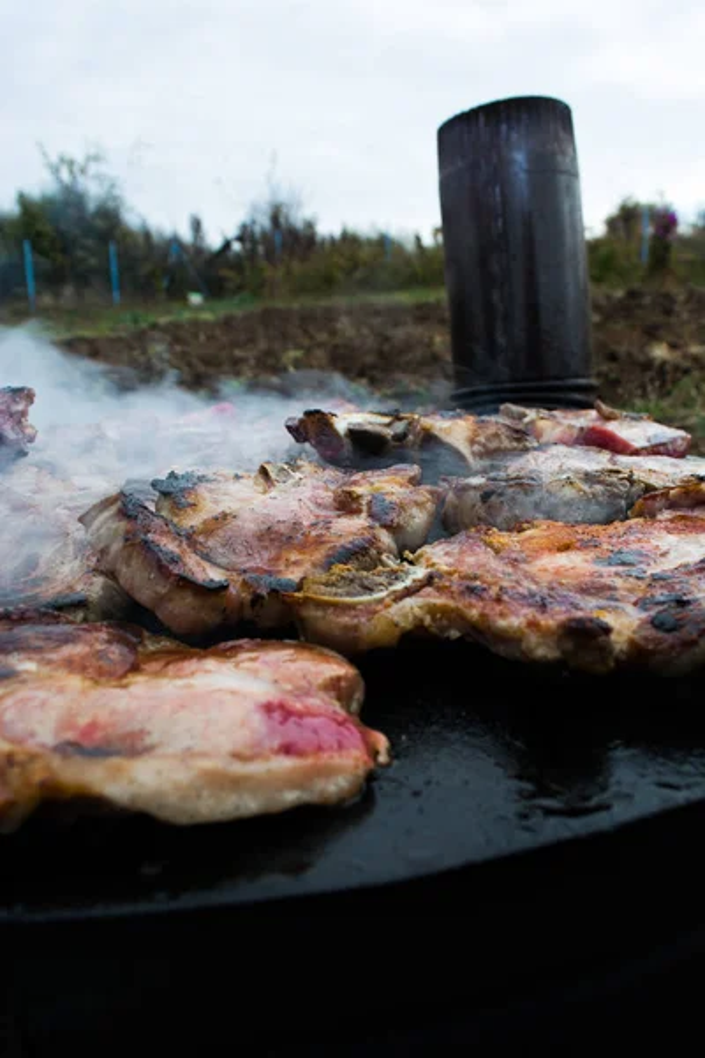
Looking at the rusty metal chimney pipe @ <517, 256>, how wide is it?
I'd estimate 109 mm.

length the grilled meat @ <480, 436> please
Approximately 220 mm.

Straight-line distance, the grilled meat @ <480, 436> to the charred meat piece @ <254, 538>?
Estimated: 185 mm.

Next: the charred meat piece @ <254, 538> or the rusty metal chimney pipe @ <517, 256>, which is closer to the camera?
The charred meat piece is closer.

How long is the rusty metal chimney pipe @ <517, 256> please?
Maybe 241 mm.

